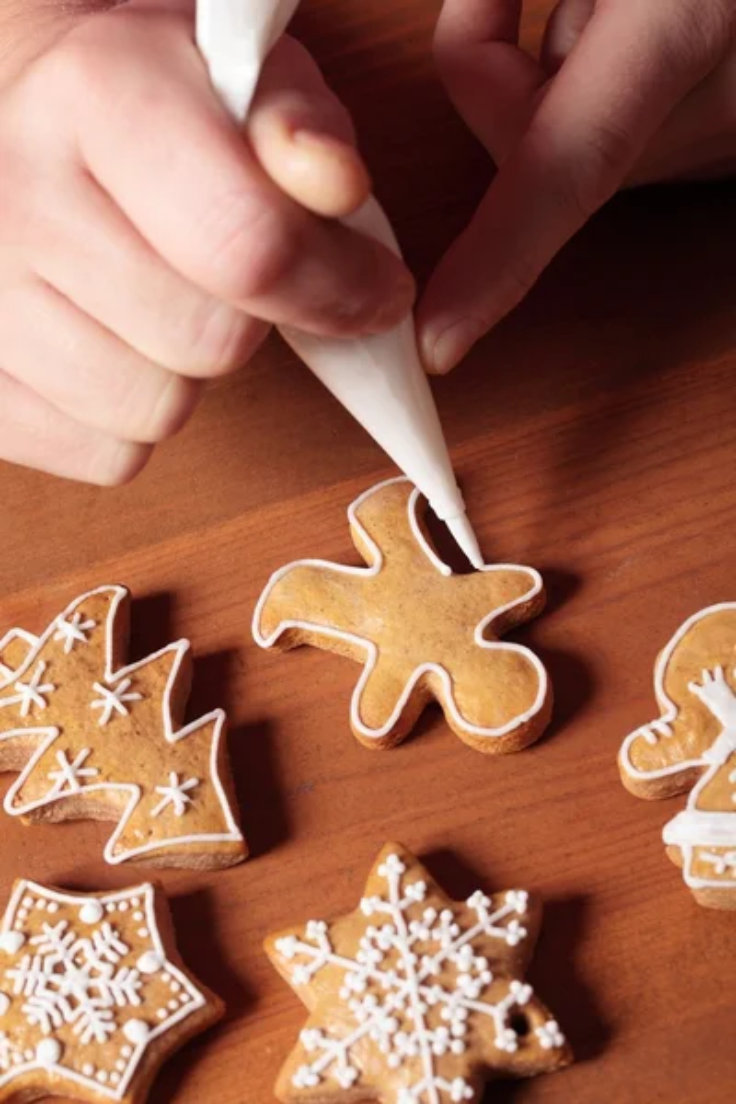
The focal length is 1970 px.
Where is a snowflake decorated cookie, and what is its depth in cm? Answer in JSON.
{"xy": [414, 996], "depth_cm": 42.6}
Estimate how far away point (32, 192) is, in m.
0.420
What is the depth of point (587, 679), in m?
0.465
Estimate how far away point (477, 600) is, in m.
0.473
